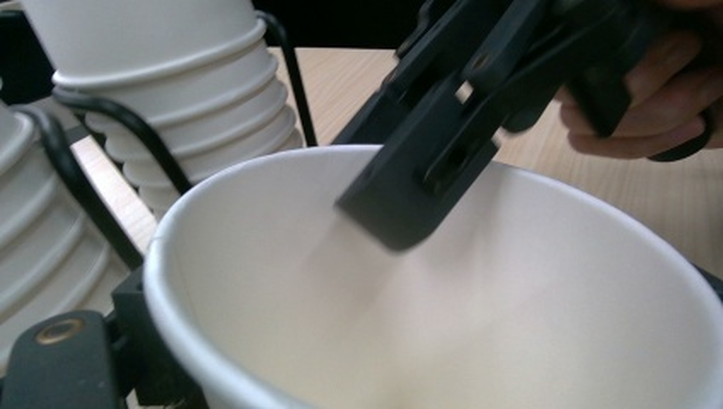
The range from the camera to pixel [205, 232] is 72 mm.
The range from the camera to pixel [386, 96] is 127 mm.
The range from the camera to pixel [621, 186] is 240 mm.
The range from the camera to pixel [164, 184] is 156 mm.
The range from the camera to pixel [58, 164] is 114 mm.
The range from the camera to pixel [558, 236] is 83 mm.
